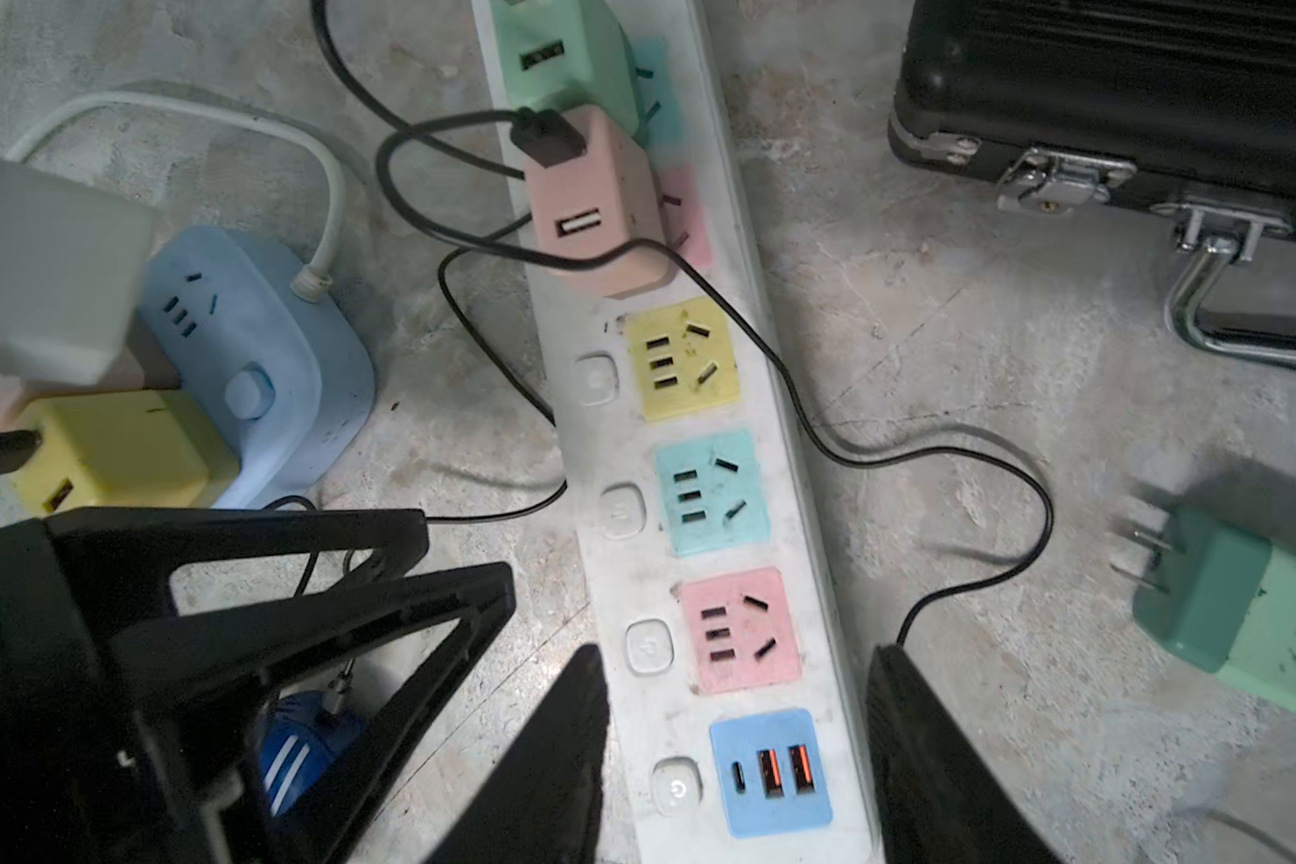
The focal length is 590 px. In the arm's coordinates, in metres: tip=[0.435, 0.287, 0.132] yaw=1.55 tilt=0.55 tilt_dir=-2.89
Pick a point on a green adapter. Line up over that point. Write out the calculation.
Green adapter: at (564, 35)
Going straight down, the gripper lands at: (778, 538)
Gap right in the picture ≈ -0.051 m
Gap up in the picture ≈ 0.130 m
Picture right, in the arm's axes = (cos(yaw), sin(yaw)) = (cos(1.55), sin(1.55)) = (0.021, 1.000)
Picture up, in the arm's axes = (-sin(yaw), cos(yaw)) = (-1.000, 0.021)
Move = gap right · picture right + gap up · picture up = -0.051 · (0.021, 1.000) + 0.130 · (-1.000, 0.021) = (-0.131, -0.048) m
Goal = tip + move = (0.435, 0.287) + (-0.131, -0.048) = (0.304, 0.239) m
Length of the move = √((-0.131)² + (-0.048)²) = 0.140 m
Lined up before the move (within 0.02 m)? 0.140 ≥ 0.02, so no
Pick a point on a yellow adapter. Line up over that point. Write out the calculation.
Yellow adapter: at (118, 453)
Going straight down, the gripper lands at: (778, 538)
Gap right in the picture ≈ -0.212 m
Gap up in the picture ≈ 0.024 m
Picture right, in the arm's axes = (cos(yaw), sin(yaw)) = (cos(1.55), sin(1.55)) = (0.021, 1.000)
Picture up, in the arm's axes = (-sin(yaw), cos(yaw)) = (-1.000, 0.021)
Move = gap right · picture right + gap up · picture up = -0.212 · (0.021, 1.000) + 0.024 · (-1.000, 0.021) = (-0.028, -0.211) m
Goal = tip + move = (0.435, 0.287) + (-0.028, -0.211) = (0.407, 0.076) m
Length of the move = √((-0.028)² + (-0.211)²) = 0.213 m
Lined up before the move (within 0.02 m)? 0.213 ≥ 0.02, so no
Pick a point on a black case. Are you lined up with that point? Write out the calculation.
Black case: at (1236, 9)
Going straight down, the gripper lands at: (778, 538)
Gap right in the picture ≈ 0.113 m
Gap up in the picture ≈ 0.129 m
Picture right, in the arm's axes = (cos(yaw), sin(yaw)) = (cos(1.55), sin(1.55)) = (0.021, 1.000)
Picture up, in the arm's axes = (-sin(yaw), cos(yaw)) = (-1.000, 0.021)
Move = gap right · picture right + gap up · picture up = 0.113 · (0.021, 1.000) + 0.129 · (-1.000, 0.021) = (-0.127, 0.116) m
Goal = tip + move = (0.435, 0.287) + (-0.127, 0.116) = (0.308, 0.403) m
Length of the move = √((-0.127)² + 0.116²) = 0.172 m
Lined up (within 0.02 m)? 0.172 ≥ 0.02, so no
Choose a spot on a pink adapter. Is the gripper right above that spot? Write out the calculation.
Pink adapter: at (599, 208)
Going straight down, the gripper lands at: (778, 538)
Gap right in the picture ≈ -0.042 m
Gap up in the picture ≈ 0.087 m
Picture right, in the arm's axes = (cos(yaw), sin(yaw)) = (cos(1.55), sin(1.55)) = (0.021, 1.000)
Picture up, in the arm's axes = (-sin(yaw), cos(yaw)) = (-1.000, 0.021)
Move = gap right · picture right + gap up · picture up = -0.042 · (0.021, 1.000) + 0.087 · (-1.000, 0.021) = (-0.088, -0.040) m
Goal = tip + move = (0.435, 0.287) + (-0.088, -0.040) = (0.347, 0.247) m
Length of the move = √((-0.088)² + (-0.040)²) = 0.097 m
Lined up (within 0.02 m)? 0.097 ≥ 0.02, so no
